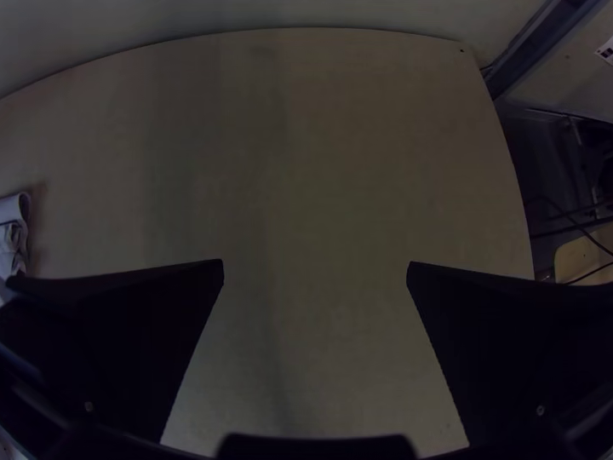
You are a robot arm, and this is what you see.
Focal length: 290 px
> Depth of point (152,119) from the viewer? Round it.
11 inches.
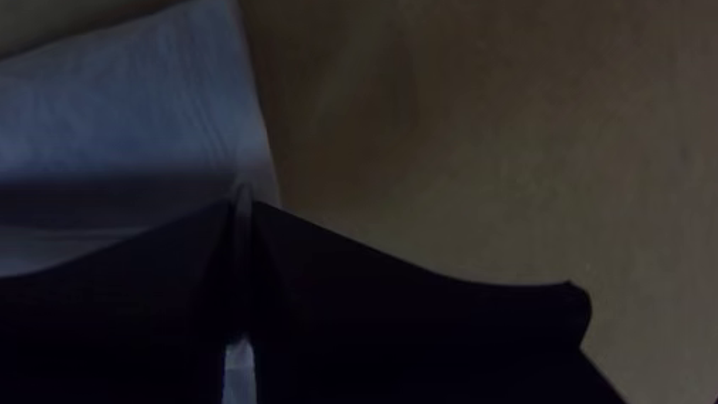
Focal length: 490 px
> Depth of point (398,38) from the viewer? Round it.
6 inches.
